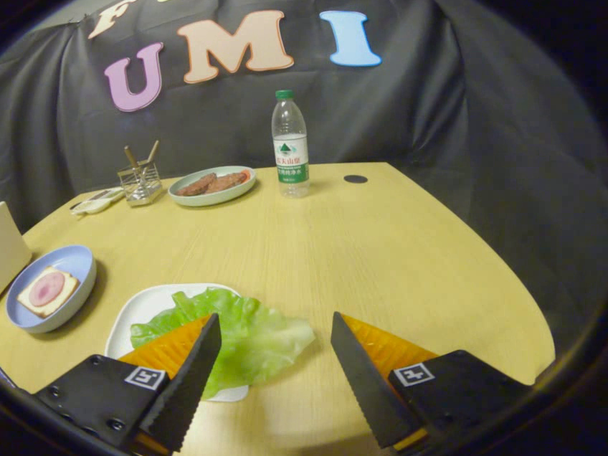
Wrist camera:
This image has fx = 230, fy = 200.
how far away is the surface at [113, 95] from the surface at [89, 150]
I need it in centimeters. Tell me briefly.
Estimated: 30.2 centimetres.
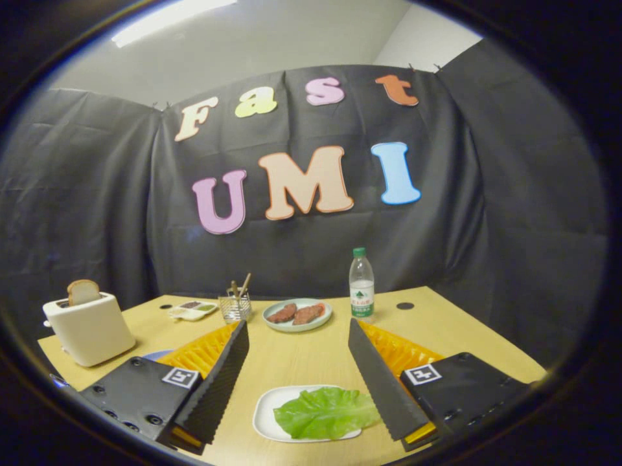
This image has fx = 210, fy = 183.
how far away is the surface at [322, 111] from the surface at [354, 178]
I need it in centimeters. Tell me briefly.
Estimated: 42.9 centimetres.
